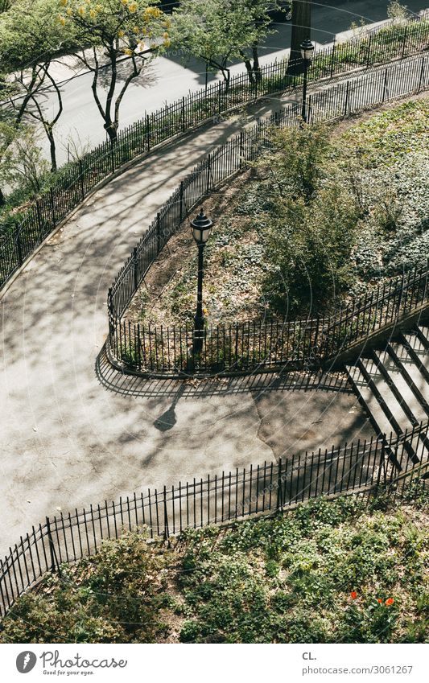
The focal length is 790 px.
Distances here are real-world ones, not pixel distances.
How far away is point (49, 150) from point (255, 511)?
20.9 m

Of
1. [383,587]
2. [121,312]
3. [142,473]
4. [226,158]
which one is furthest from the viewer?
[226,158]

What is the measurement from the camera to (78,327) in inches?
790

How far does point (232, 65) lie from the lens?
37.0 metres

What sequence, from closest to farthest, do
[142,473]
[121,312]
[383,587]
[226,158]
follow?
1. [383,587]
2. [142,473]
3. [121,312]
4. [226,158]

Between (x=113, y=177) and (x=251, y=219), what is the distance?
5.75 metres

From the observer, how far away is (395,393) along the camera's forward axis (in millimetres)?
17250

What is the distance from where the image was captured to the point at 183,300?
20.4 metres

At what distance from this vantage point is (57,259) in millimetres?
22500

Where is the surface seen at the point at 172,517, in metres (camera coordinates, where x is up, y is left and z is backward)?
(-3.40, 0.81, -15.20)

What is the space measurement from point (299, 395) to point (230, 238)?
249 inches

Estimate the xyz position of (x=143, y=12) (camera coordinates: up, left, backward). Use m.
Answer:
(11.10, 2.39, -26.58)

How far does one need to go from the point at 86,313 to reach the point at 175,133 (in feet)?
35.4

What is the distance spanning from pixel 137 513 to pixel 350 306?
25.0 ft

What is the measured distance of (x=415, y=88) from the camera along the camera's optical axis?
97.9ft

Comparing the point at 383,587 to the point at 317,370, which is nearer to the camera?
the point at 383,587

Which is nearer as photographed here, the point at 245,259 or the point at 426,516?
the point at 426,516

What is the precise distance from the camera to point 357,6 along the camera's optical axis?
1697 inches

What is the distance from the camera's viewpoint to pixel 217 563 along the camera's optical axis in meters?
14.1

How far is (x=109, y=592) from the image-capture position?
13.7 meters

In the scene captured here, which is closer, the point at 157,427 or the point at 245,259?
the point at 157,427

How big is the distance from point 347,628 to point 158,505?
4.40 m

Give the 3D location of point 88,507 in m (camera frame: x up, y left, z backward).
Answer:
(-3.26, 2.47, -15.48)
